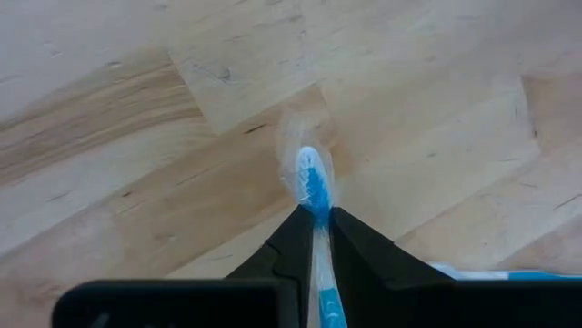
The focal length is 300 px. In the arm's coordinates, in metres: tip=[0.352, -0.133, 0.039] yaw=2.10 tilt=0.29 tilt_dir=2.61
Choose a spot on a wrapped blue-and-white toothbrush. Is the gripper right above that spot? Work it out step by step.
Wrapped blue-and-white toothbrush: at (313, 193)
Going straight down, the gripper lands at: (301, 197)
Offset right in the picture: about 0.005 m
Offset up in the picture: about 0.002 m
Picture right, in the arm's axes = (cos(yaw), sin(yaw)) = (cos(2.10), sin(2.10)) = (-0.505, 0.863)
Picture up, in the arm's axes = (-sin(yaw), cos(yaw)) = (-0.863, -0.505)
Move = offset right * picture right + offset up * picture up = 0.005 * (-0.505, 0.863) + 0.002 * (-0.863, -0.505) = (-0.004, 0.003) m
New position = tip + move = (0.352, -0.133) + (-0.004, 0.003) = (0.348, -0.130) m
Distance to move = sqrt((-0.004)^2 + 0.003^2) = 0.005 m
Lined up (within 0.02 m)? 0.005 < 0.02, so yes
